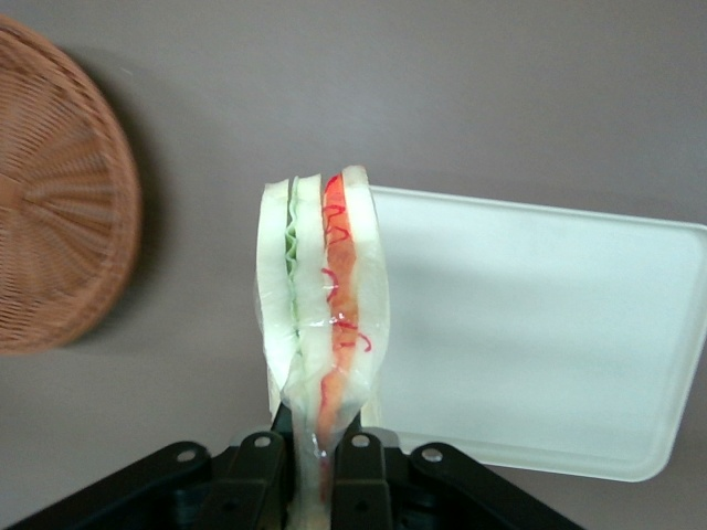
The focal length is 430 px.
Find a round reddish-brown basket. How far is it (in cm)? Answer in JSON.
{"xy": [55, 210], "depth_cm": 40.1}
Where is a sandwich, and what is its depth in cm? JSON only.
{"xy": [320, 299], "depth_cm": 14.5}
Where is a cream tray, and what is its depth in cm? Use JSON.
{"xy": [529, 331], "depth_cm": 41.5}
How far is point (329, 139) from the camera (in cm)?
39.0
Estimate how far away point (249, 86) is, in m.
0.384
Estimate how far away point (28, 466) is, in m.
0.479
